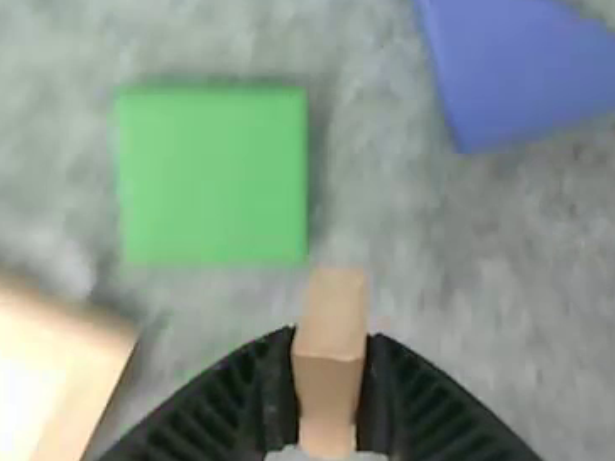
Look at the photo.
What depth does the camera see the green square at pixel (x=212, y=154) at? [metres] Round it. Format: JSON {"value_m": 0.15}
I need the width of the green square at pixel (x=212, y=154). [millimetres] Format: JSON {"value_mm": 36}
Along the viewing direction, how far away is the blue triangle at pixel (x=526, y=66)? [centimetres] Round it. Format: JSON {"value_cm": 15}
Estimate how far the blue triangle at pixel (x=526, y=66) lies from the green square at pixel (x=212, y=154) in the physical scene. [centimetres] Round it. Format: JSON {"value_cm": 6}
